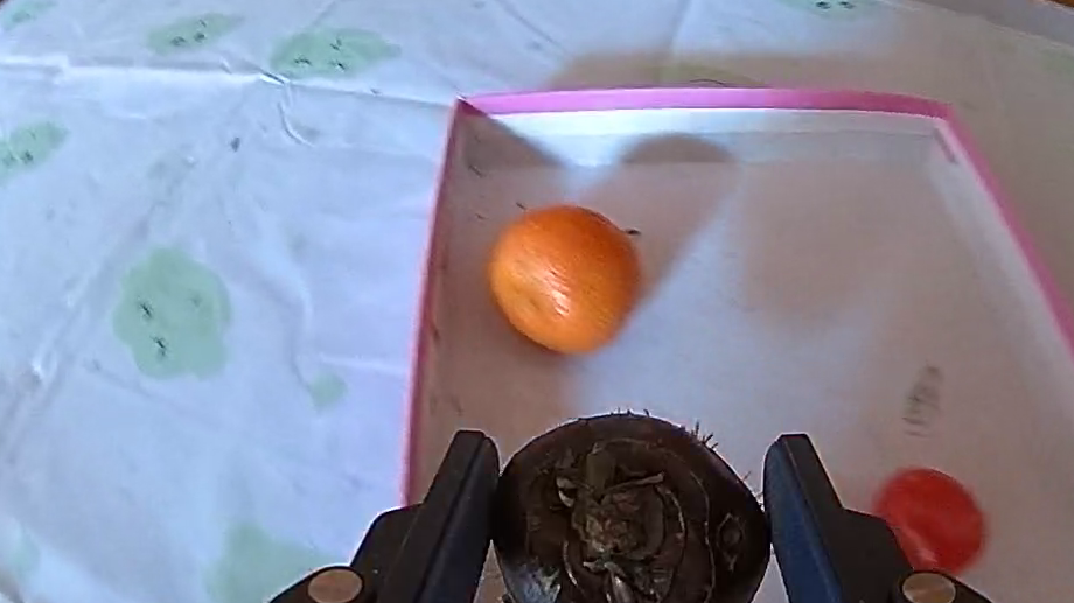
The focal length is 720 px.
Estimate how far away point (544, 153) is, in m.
0.26
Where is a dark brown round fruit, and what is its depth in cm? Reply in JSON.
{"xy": [630, 545], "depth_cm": 10.6}
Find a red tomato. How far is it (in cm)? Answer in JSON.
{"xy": [935, 518], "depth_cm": 15.4}
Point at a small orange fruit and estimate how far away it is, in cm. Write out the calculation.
Position in the image: (565, 271)
Endpoints: (501, 234), (626, 317)
Span in pixels = √((626 − 501)² + (317 − 234)²) = 150 px
Physical span ≈ 4.0 cm
Distance = focal length × physical span ÷ span in pixels = 720 × 4.0 ÷ 150 = 19.2 cm
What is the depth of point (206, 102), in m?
0.29
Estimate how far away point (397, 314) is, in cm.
21.9
